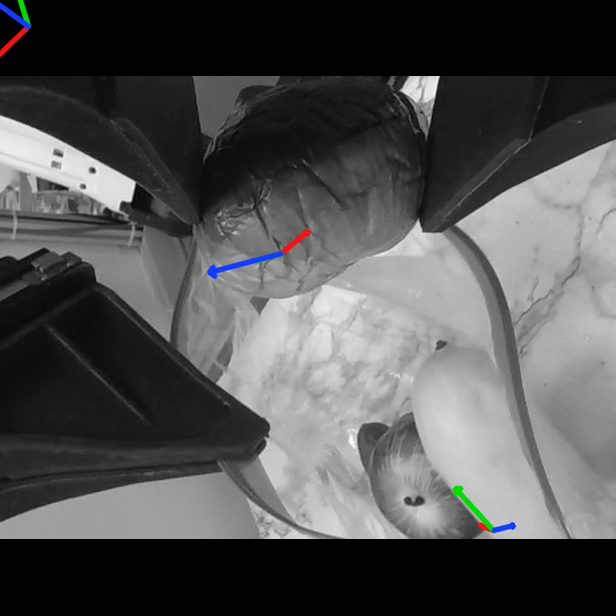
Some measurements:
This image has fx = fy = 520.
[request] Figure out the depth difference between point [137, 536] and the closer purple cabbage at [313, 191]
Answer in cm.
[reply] 42.8 centimetres
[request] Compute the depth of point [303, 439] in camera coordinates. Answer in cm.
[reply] 50.9 centimetres
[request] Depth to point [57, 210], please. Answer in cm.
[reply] 79.3 centimetres
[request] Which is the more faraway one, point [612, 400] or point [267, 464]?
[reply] Point [267, 464]
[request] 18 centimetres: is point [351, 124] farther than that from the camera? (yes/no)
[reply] No
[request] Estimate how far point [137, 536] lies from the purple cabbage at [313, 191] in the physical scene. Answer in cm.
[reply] 53.4 centimetres
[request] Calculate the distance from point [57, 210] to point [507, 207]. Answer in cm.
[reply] 69.4 centimetres
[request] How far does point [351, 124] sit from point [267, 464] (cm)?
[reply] 48.7 centimetres
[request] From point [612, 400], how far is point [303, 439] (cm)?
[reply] 28.5 centimetres
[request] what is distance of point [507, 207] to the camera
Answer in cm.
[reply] 34.0 centimetres
